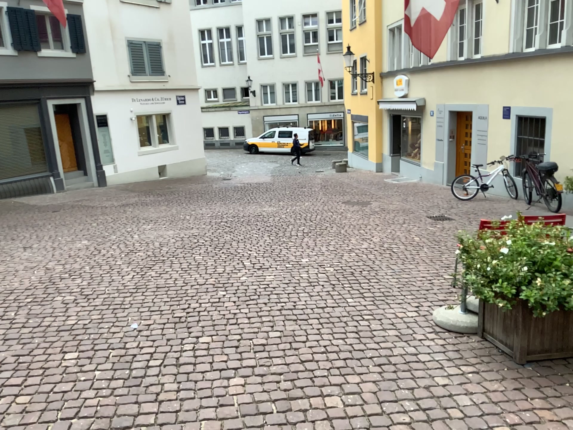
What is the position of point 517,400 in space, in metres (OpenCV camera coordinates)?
(1.37, 1.08, 2.76)

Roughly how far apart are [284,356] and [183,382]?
0.75 metres

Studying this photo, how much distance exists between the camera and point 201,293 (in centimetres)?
495

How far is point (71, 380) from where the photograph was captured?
308 centimetres

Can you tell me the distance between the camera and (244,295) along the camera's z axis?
15.9ft

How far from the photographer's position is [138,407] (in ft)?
8.99

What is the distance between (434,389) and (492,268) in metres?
0.90

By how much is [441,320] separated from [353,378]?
1.15 m

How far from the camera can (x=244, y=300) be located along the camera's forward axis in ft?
15.4

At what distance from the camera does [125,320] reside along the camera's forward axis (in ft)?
13.7

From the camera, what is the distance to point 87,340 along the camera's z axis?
3.72 meters

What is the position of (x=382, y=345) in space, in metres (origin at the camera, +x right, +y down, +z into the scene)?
(0.76, 0.98, 3.56)

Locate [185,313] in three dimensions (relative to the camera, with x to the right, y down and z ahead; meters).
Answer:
(-0.88, 0.90, 4.33)

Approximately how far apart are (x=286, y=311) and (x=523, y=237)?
2.12 metres

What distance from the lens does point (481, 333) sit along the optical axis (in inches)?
143

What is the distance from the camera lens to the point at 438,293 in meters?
4.72
